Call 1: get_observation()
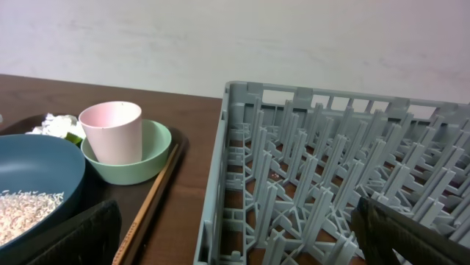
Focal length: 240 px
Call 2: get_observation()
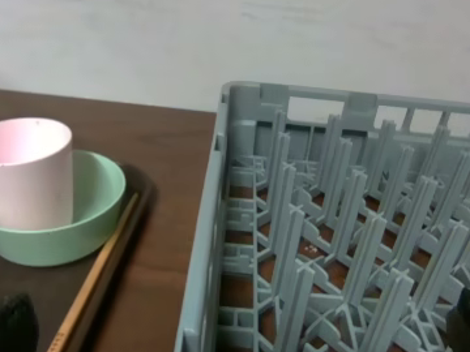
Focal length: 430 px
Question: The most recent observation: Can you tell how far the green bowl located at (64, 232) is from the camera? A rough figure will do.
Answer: 30 cm.

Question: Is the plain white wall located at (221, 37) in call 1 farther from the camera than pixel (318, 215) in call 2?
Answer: Yes.

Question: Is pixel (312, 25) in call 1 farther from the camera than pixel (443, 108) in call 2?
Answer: Yes.

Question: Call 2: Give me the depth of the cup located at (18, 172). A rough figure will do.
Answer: 28 cm.

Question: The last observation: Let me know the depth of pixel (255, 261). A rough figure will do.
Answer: 33 cm.

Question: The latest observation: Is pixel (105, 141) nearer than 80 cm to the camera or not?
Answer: Yes.

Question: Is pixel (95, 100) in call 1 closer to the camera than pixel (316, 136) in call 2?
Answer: No.

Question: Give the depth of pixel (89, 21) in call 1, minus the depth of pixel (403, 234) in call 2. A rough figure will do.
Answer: 21 cm.

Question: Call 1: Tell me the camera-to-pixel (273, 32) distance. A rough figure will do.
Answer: 53 cm.

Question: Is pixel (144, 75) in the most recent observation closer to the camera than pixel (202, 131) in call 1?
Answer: No.

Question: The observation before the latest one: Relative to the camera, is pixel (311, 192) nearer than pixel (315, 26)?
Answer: Yes.

